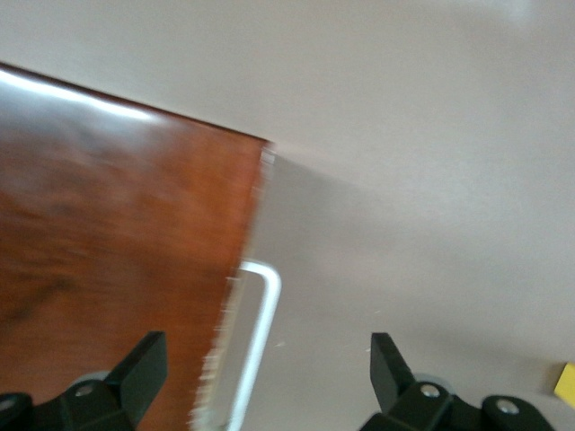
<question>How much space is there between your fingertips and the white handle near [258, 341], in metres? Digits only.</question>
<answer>0.308</answer>
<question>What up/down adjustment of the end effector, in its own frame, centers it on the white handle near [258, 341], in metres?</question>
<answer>down: 0.123</answer>
